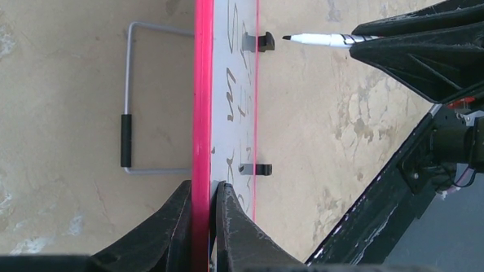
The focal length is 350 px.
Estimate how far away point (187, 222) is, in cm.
10.3
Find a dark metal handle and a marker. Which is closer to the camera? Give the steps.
Dark metal handle: pixel (125, 155), depth ≈ 35.1 cm
Marker: pixel (341, 41), depth ≈ 25.4 cm
Depths: 25.4 < 35.1
Closer: marker
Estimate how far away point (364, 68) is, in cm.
53.5
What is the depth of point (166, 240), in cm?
8.5
